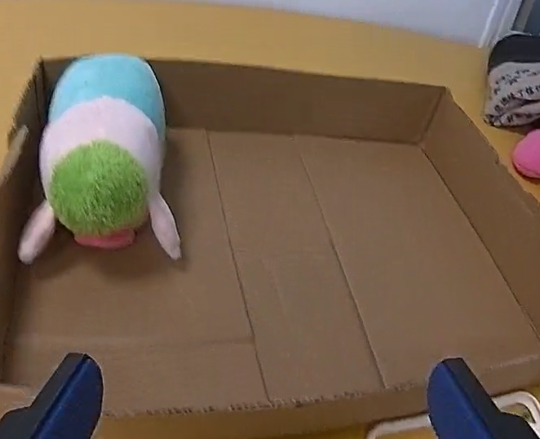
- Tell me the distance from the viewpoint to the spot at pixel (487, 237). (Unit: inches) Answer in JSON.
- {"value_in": 18.0}
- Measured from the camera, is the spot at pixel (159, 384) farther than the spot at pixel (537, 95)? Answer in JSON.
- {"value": false}
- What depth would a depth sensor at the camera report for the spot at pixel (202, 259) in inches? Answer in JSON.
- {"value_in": 14.5}
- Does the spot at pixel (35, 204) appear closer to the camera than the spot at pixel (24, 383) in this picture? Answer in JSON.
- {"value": false}
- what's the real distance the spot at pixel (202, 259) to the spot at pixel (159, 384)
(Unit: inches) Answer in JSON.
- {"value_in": 4.3}
